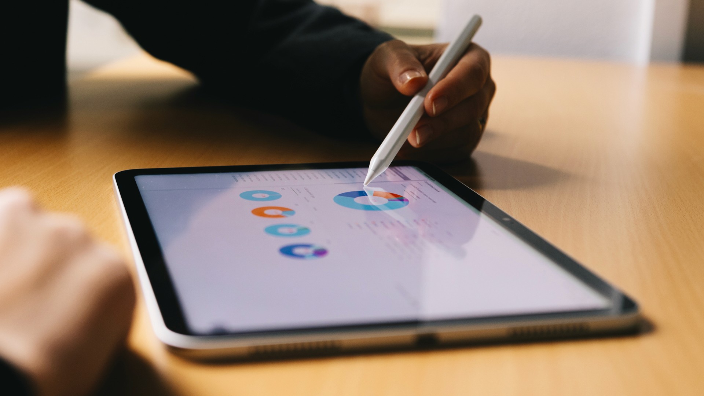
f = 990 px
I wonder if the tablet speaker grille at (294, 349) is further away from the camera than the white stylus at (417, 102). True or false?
False
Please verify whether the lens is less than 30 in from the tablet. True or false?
True
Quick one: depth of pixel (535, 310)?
14.9 in
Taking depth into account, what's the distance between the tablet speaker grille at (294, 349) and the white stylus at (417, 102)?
10.3 in
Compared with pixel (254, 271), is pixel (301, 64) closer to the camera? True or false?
False
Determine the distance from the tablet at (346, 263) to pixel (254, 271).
1.5 in
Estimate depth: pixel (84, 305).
13.1 in
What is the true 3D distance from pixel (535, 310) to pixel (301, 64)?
16.1 in
